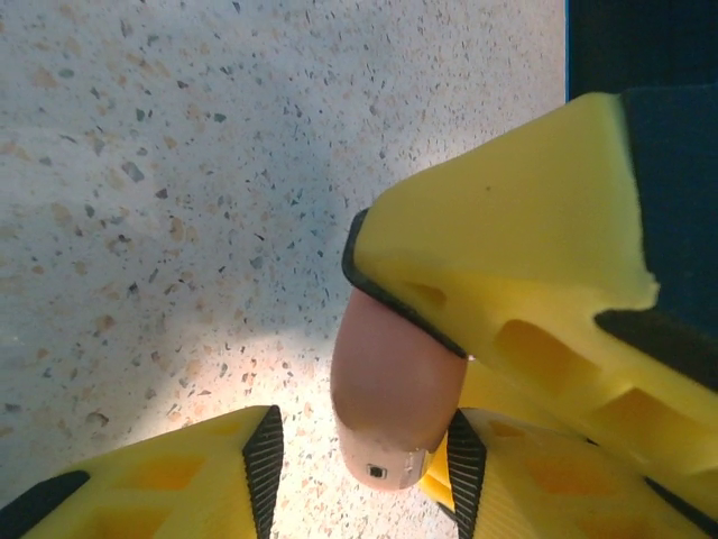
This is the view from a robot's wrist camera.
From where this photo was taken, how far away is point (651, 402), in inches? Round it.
About 2 in.
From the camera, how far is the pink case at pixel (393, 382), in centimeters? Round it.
About 6 cm.
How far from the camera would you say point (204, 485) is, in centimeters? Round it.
About 6 cm.
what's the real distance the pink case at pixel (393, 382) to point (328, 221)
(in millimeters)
About 91 mm.
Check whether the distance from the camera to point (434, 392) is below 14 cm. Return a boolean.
True
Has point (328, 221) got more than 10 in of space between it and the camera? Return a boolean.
False
